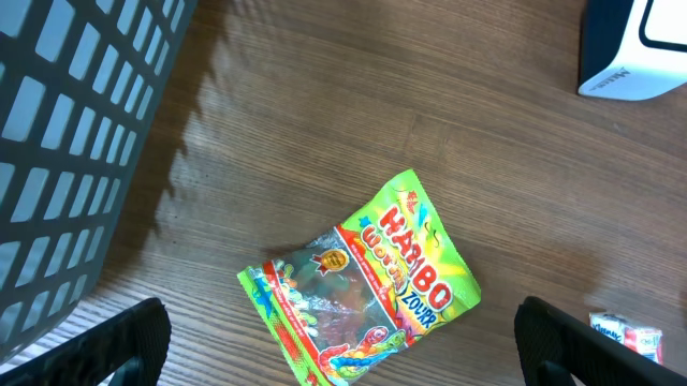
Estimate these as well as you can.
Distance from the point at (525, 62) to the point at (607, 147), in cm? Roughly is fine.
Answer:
The distance is about 12cm.
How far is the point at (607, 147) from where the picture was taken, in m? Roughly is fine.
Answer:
It's roughly 0.36m from the lens.
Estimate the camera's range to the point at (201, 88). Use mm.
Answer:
314mm, roughly.
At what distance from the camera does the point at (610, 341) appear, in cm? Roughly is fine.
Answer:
Approximately 7cm.
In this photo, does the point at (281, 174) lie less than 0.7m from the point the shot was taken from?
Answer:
yep
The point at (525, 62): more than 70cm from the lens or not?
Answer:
nope
